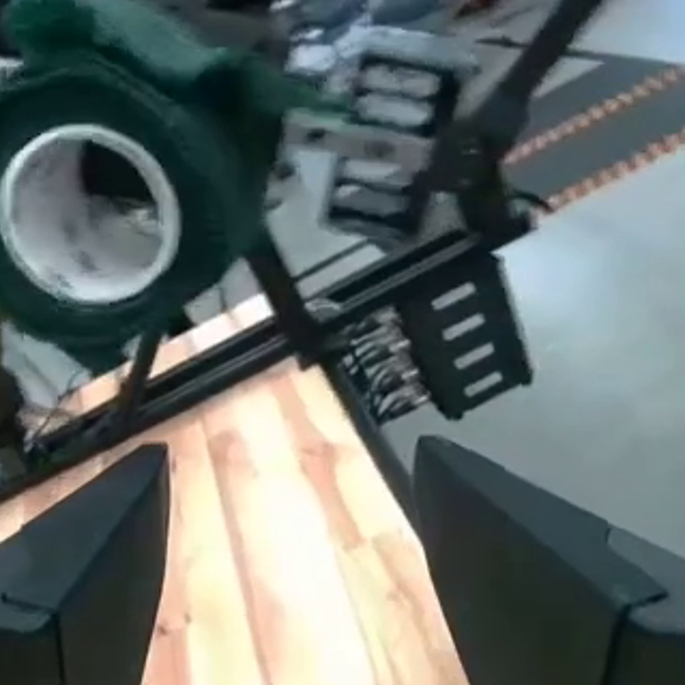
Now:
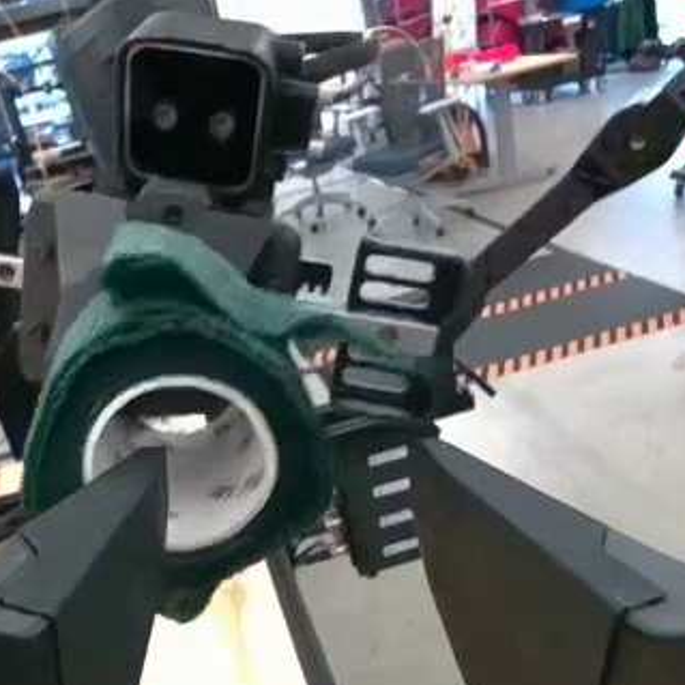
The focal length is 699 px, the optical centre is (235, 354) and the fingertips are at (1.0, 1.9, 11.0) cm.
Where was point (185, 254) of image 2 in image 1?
[110, 4]
